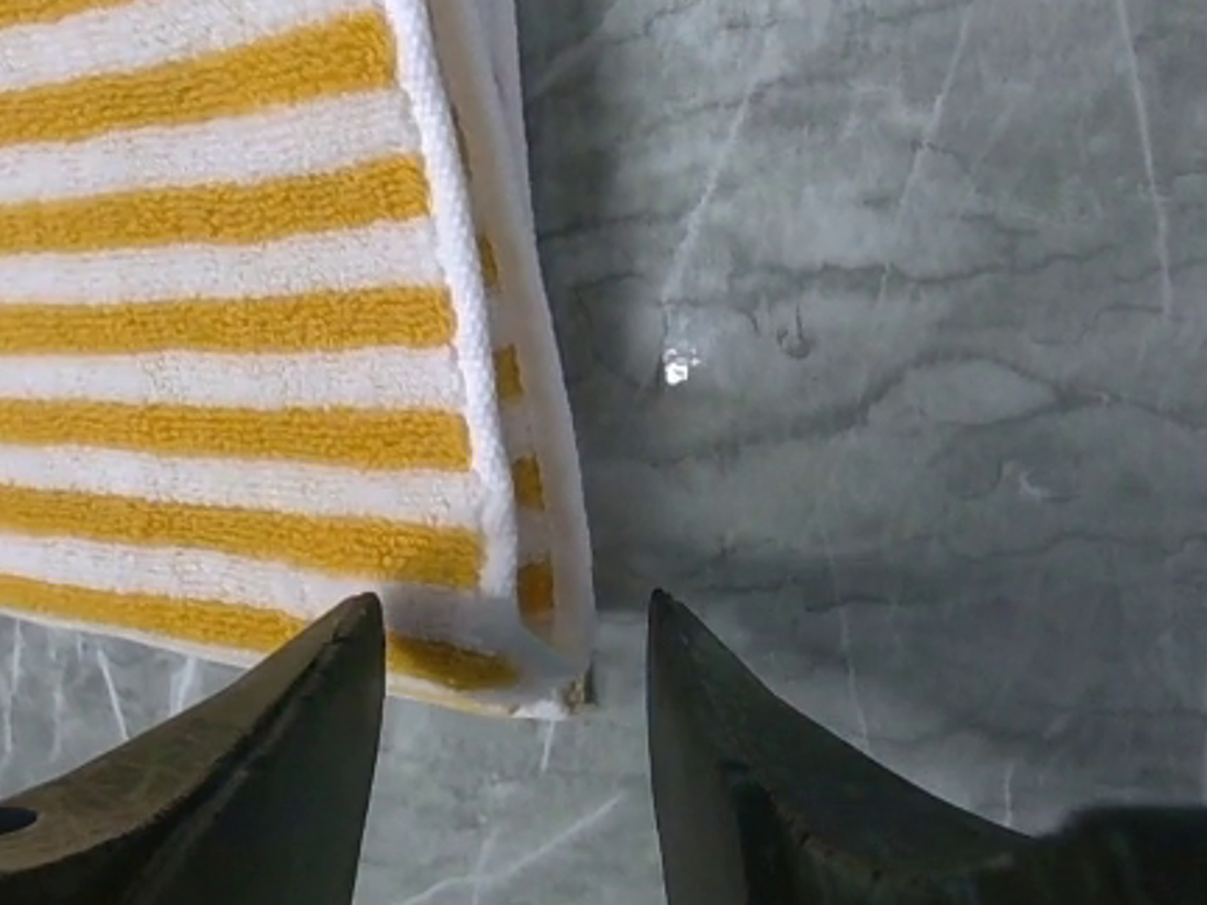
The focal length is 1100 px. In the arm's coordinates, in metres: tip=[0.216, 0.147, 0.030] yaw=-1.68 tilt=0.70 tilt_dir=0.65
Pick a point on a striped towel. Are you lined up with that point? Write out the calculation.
Striped towel: pixel (90, 277)
Spot straight below the gripper: (516, 621)
Error right in the picture ~ -0.082 m
Error up in the picture ~ 0.038 m
Picture right, in the arm's axes = (cos(yaw), sin(yaw)) = (cos(-1.68), sin(-1.68)) = (-0.109, -0.994)
Picture up, in the arm's axes = (-sin(yaw), cos(yaw)) = (0.994, -0.109)
Move = error right * picture right + error up * picture up = -0.082 * (-0.109, -0.994) + 0.038 * (0.994, -0.109) = (0.047, 0.077) m
Target = tip + move = (0.216, 0.147) + (0.047, 0.077) = (0.263, 0.224) m
Distance to move = sqrt(0.047**2 + 0.077**2) = 0.090 m
Lined up (within 0.02 m)? 0.090 >= 0.02, so no
